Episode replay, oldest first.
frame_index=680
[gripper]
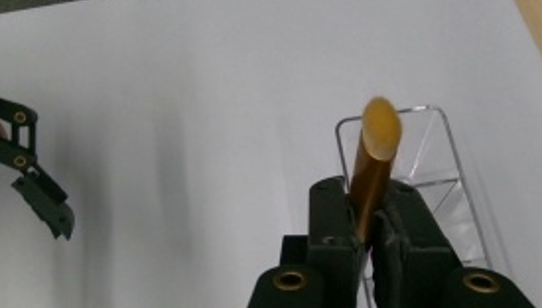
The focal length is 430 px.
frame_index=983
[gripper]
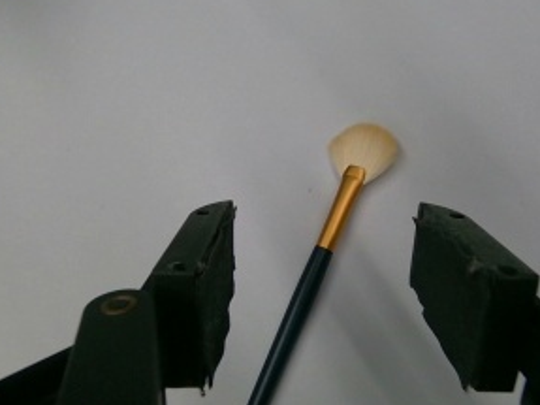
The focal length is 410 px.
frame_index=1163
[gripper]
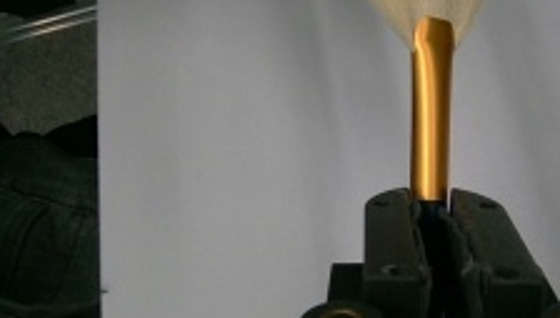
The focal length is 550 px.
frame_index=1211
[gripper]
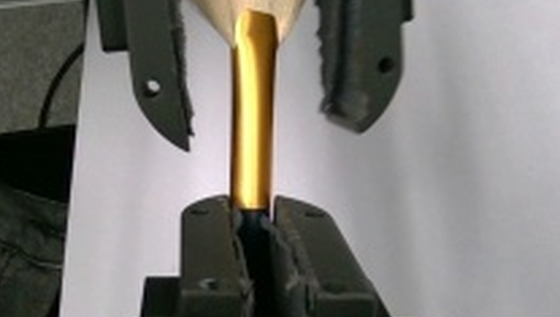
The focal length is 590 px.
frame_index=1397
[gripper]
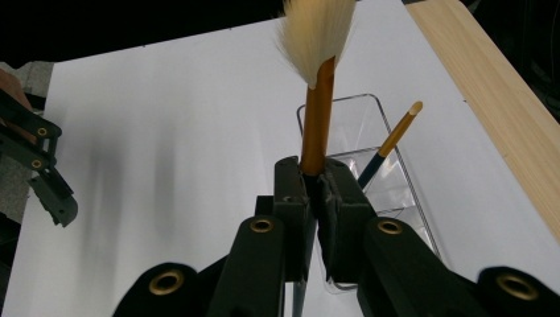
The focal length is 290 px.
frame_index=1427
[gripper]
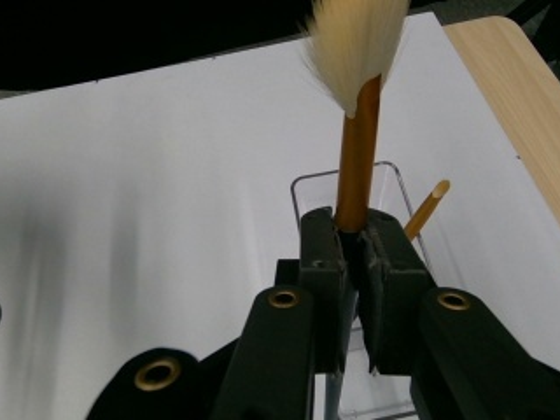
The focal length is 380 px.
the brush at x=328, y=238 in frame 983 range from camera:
6.1 inches.
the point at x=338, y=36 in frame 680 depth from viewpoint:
15.3 inches.
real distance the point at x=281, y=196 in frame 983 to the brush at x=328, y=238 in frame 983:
1.1 inches.
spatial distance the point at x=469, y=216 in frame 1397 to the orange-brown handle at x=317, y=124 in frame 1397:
10.1 inches.
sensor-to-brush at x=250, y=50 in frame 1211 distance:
3.6 inches.
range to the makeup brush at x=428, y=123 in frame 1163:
3.4 inches.
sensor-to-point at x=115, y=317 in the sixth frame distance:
11.8 inches.
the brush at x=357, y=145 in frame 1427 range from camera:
3.4 inches.
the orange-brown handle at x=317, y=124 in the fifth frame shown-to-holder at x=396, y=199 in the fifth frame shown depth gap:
4.5 inches.
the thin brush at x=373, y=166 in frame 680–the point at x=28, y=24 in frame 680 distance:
17.3 inches.
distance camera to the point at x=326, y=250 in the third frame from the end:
3.3 inches.
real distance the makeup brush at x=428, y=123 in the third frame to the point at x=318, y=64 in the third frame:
6.4 inches.
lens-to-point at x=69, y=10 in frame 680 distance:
17.0 inches.
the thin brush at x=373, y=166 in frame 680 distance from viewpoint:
3.2 inches.
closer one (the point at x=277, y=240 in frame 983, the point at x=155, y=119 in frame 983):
The point at x=277, y=240 in frame 983.
